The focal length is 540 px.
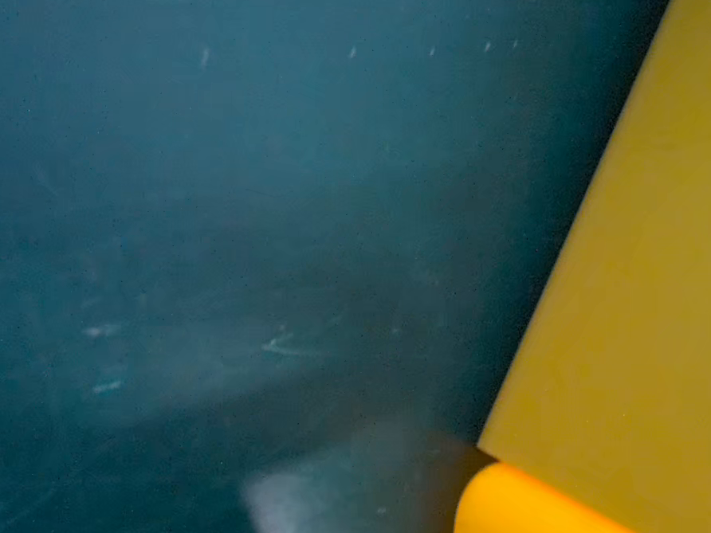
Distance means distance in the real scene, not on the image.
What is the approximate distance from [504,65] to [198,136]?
7.5 cm

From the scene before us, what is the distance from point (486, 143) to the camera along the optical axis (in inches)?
4.95

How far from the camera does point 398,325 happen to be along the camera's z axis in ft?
0.383

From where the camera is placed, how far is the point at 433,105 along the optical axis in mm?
118

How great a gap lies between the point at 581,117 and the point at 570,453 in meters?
0.085

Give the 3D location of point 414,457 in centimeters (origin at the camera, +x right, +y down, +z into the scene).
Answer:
(1.4, 4.0, 12.0)

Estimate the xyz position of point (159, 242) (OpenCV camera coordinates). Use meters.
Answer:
(-0.032, -0.004, 0.094)

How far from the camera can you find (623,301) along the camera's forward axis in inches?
4.19

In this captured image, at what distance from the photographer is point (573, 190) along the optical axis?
0.141 m

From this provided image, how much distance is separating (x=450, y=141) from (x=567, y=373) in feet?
0.179

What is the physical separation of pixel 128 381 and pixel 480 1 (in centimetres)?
10.5

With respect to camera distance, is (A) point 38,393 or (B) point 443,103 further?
(B) point 443,103

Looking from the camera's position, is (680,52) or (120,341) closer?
(120,341)

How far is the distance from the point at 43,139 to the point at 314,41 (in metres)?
0.048

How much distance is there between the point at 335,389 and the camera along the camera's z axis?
11.0cm

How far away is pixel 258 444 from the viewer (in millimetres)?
104

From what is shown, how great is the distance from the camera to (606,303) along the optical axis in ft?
0.361

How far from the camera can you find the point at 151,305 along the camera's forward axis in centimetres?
9.4

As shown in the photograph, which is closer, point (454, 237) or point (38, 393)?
point (38, 393)

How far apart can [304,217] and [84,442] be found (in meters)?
0.050

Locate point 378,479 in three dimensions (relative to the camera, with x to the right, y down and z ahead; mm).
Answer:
(6, 43, 116)
